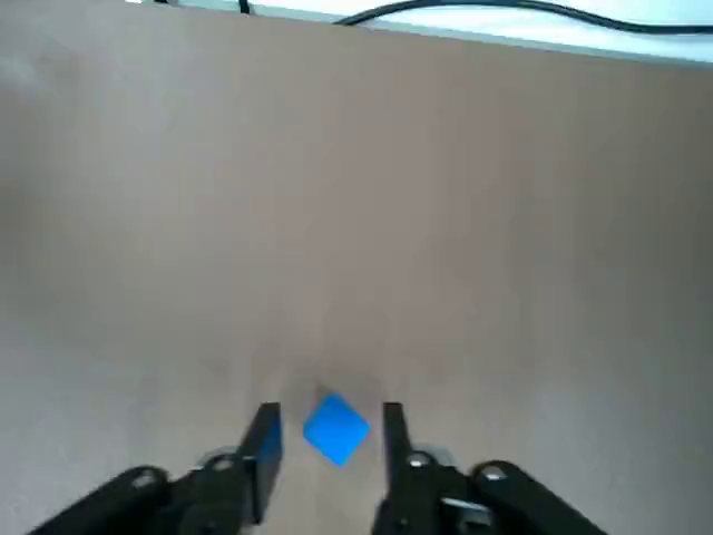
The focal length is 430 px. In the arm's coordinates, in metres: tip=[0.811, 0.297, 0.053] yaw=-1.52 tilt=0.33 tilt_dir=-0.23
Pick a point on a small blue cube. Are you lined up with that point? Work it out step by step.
Small blue cube: at (335, 428)
Where the gripper would land: (331, 408)
Error right in the image ≈ 0.003 m
Error up in the image ≈ -0.008 m
Image right, in the arm's axes = (cos(yaw), sin(yaw)) = (cos(-1.52), sin(-1.52)) = (0.051, -0.999)
Image up, in the arm's axes = (-sin(yaw), cos(yaw)) = (0.999, 0.051)
Move = error right × image right + error up × image up = 0.003 × (0.051, -0.999) + (-0.008) × (0.999, 0.051) = (-0.008, -0.003) m
New position = tip + move = (0.811, 0.297) + (-0.008, -0.003) = (0.803, 0.294) m
Distance to move = √((-0.008)² + (-0.003)²) = 0.009 m
Lined up (within 0.02 m)? 0.009 < 0.02, so yes
